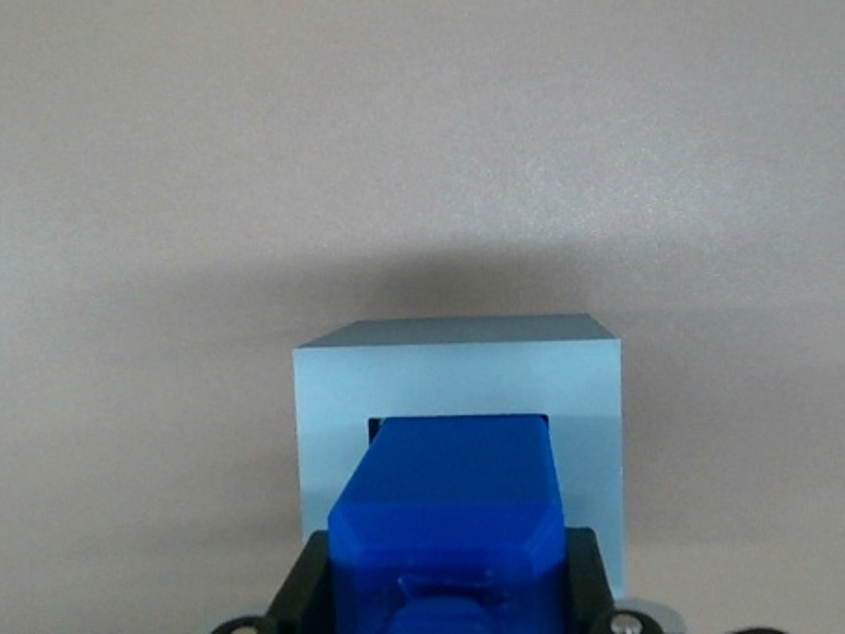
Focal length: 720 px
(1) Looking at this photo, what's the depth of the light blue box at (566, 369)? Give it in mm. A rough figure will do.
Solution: 193
